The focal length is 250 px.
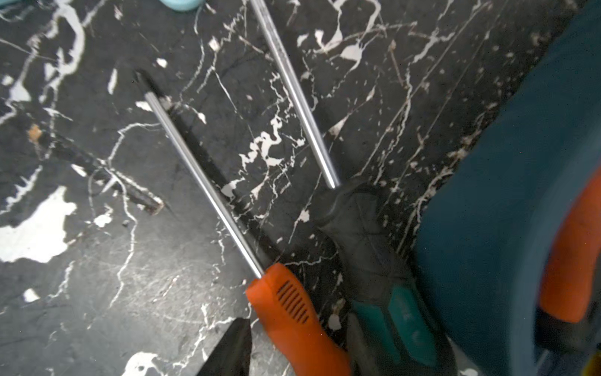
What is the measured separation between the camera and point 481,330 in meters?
0.065

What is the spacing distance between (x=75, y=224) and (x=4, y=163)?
39 millimetres

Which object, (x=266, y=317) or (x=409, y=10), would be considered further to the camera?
(x=409, y=10)

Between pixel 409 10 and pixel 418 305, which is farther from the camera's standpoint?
pixel 409 10

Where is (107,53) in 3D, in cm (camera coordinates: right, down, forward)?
(-8.7, -5.6, 11.2)

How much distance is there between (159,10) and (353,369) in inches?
6.26

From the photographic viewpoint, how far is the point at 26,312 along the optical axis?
0.111m

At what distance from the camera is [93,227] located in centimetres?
11.2

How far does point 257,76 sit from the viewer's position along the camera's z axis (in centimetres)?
11.6

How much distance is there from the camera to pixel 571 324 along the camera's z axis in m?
0.085

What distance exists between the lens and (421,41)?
0.398 feet

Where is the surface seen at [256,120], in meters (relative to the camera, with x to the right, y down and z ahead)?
(-0.021, -0.029, 0.117)

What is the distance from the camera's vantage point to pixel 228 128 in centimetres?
11.6

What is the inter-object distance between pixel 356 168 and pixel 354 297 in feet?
0.175

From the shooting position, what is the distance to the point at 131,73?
0.113m

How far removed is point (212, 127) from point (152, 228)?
51mm

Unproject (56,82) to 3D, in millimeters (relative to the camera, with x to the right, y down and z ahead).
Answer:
(-109, -44, 111)

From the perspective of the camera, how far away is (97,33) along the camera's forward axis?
112 millimetres

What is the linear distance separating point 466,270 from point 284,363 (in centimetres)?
9.0

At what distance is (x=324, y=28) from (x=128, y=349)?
16.6 cm
